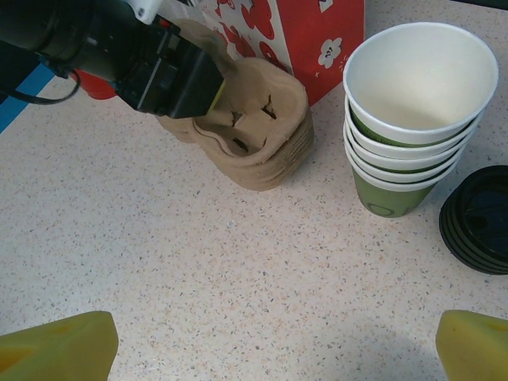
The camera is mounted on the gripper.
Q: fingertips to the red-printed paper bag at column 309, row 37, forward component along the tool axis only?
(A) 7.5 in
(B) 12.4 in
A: B
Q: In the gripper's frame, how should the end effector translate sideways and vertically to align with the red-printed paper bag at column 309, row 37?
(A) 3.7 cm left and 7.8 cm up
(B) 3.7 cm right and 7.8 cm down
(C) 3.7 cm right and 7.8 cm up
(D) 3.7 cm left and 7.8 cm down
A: C
